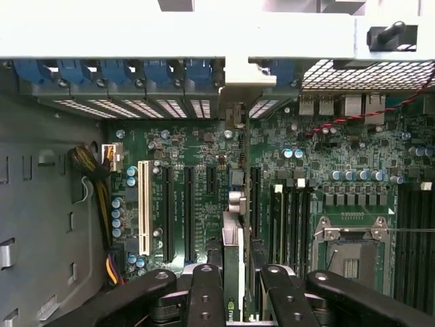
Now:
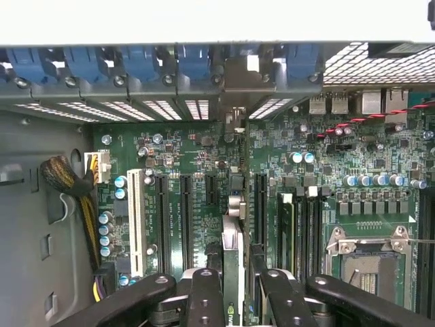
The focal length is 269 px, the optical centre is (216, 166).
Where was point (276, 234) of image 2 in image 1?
[269, 221]
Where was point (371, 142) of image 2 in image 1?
[355, 141]
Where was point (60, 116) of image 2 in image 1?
[84, 112]
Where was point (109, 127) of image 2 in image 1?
[123, 123]
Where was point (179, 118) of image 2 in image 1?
[185, 116]
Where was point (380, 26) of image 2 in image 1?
[332, 48]
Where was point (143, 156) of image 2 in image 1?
[152, 149]
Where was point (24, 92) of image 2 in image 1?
[64, 91]
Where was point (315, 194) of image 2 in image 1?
[303, 185]
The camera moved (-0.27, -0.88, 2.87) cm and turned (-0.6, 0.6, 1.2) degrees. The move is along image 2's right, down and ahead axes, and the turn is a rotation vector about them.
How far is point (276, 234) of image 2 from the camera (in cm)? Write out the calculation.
Same point in image 1: (269, 221)
Lens distortion: small
Corrected for the turn = (269, 221) rotated by (0.6, -0.6, -1.2) degrees = (267, 217)
Disparity in y = 217 - 234 = -17 px
Pixels from centre = 217 - 166 = 51 px
Depth = (focal length * move down - pixels from centre * move ahead) / disparity = (269 * (-0.88) - 51 * 2.87) / (-17) = (-236.72 - 146.37) / (-17) = -383.09 / (-17) = 22.5 cm
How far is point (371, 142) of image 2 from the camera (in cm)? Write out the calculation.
Same point in image 1: (355, 141)
Lens distortion: small
Corrected for the turn = (355, 141) rotated by (0.6, -0.6, -1.2) degrees = (351, 135)
Disparity in x = 351 - 371 = -20 px
Pixels from centre = 351 - 216 = 135 px
Depth = (focal length * move right - pixels from centre * move ahead) / disparity = (269 * (-0.27) - 135 * 2.87) / (-20) = (-72.63 - 387.45) / (-20) = -460.08 / (-20) = 23.0 cm
